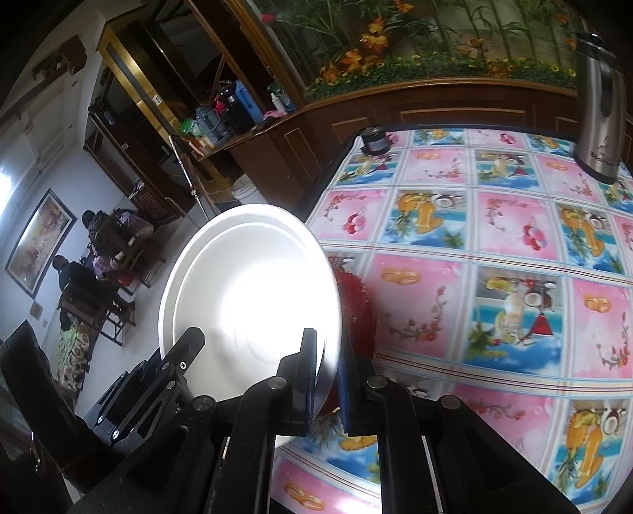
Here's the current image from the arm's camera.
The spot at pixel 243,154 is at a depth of 145.8 centimeters.
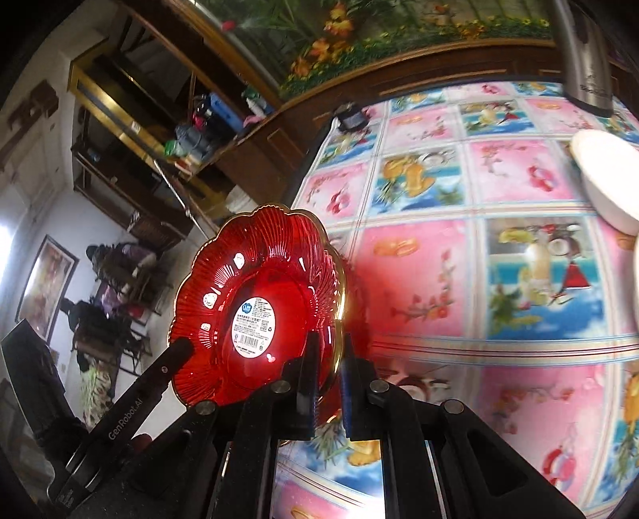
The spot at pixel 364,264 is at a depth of 27.3 centimeters.
